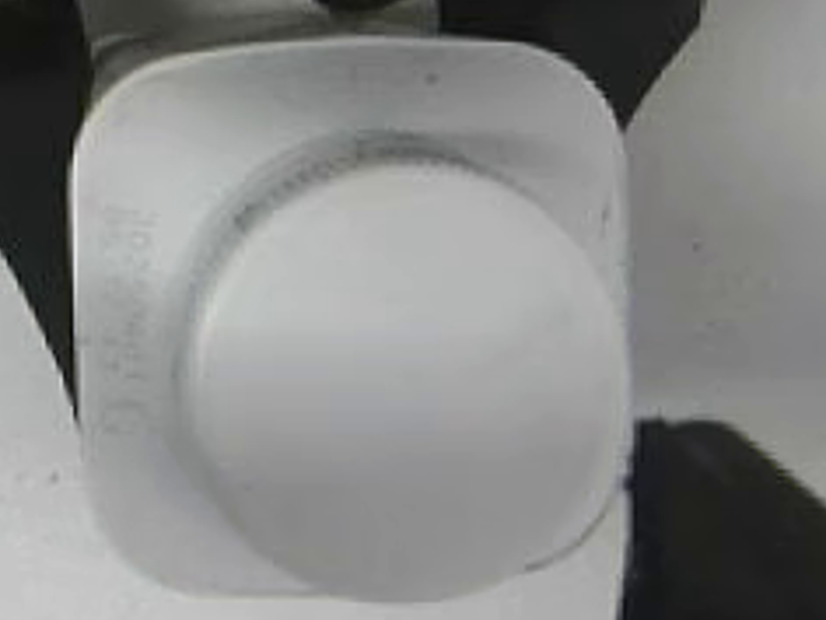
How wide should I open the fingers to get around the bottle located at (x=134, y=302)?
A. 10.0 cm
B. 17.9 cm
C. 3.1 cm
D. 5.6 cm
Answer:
D
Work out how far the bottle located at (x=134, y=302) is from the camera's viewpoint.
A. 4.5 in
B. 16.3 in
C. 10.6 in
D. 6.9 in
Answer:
D
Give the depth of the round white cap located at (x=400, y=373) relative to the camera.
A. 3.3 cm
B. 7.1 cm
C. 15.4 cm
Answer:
C
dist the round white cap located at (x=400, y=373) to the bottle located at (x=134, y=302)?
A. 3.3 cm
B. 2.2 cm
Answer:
A
